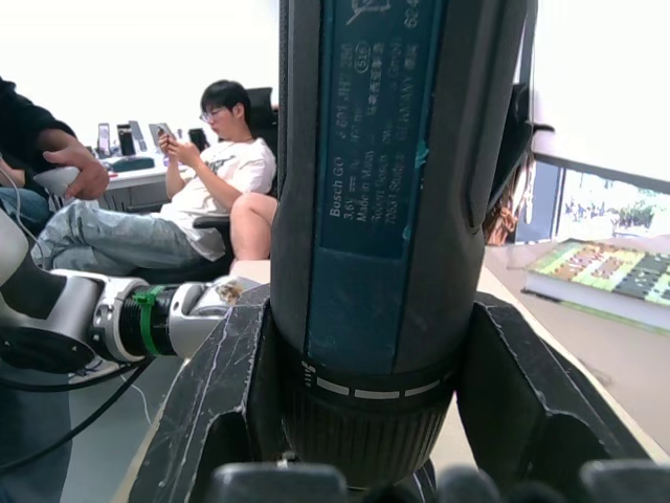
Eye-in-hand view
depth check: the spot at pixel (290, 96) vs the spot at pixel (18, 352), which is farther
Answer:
The spot at pixel (18, 352)
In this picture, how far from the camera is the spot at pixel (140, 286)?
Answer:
33.2 cm
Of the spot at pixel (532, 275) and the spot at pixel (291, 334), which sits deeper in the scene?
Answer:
The spot at pixel (532, 275)
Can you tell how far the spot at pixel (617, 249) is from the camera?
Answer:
58.1 cm
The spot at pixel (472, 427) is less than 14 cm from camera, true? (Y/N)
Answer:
Y
